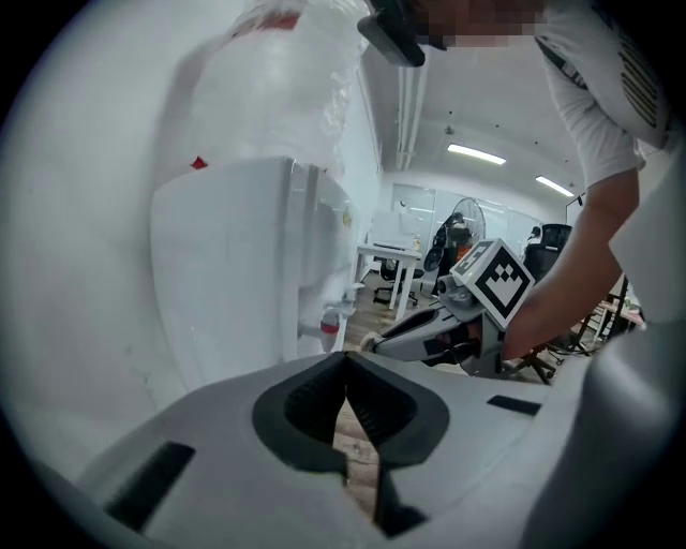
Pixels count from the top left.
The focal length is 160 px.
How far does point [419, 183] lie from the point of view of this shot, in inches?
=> About 131.7 inches from the camera.
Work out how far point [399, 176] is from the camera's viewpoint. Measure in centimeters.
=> Somewhere near 343.2 centimeters.
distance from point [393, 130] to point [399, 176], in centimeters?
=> Just about 112.9 centimeters.
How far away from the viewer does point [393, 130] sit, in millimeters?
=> Point [393, 130] sits about 2460 millimeters away.
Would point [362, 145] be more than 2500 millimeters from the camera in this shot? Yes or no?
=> No
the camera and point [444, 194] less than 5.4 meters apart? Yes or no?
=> Yes
